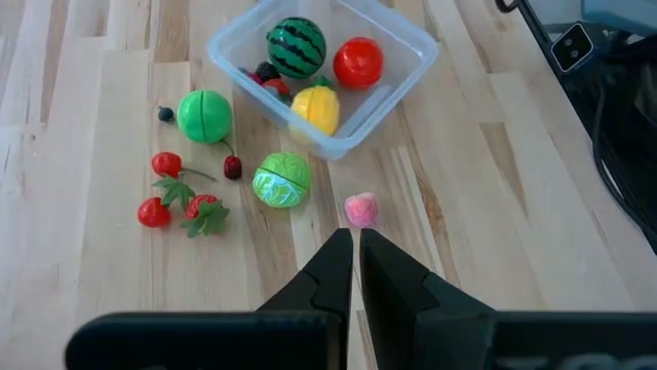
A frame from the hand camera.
<question>Which side of the red tomato at 359,57, right or left from the camera's view, is nearer to the green ball at 203,109 for a hand to reach in? Return JSON.</question>
<answer>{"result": "left"}</answer>
<question>Is a leftward move in the image the correct choice for getting from the green ball at 203,109 to the red tomato at 359,57? Return JSON.</question>
<answer>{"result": "no"}</answer>
<question>If the photo is rotated 90 degrees clockwise, which ends up farther right: the yellow fruit at 315,104 or the striped watermelon ball at 295,39? Return JSON.</question>
<answer>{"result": "the striped watermelon ball"}</answer>
<question>If the picture loses rows of pixels from its top, does the yellow fruit at 315,104 outlast the striped watermelon ball at 295,39? Return JSON.</question>
<answer>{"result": "yes"}</answer>
